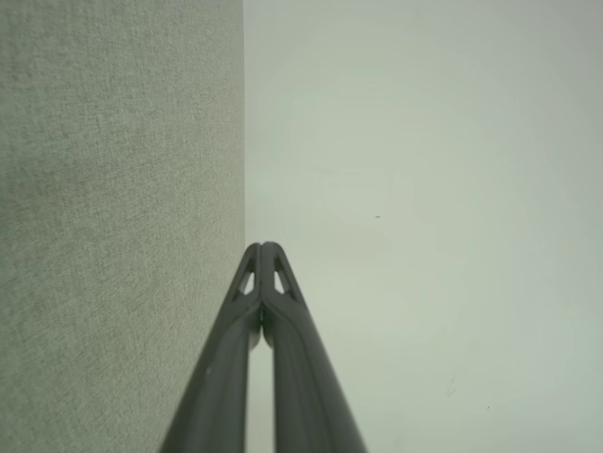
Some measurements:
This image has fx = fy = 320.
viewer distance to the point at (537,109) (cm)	40.3
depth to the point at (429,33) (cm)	38.5
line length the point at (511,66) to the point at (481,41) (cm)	4.4
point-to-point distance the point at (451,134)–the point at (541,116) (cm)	10.6
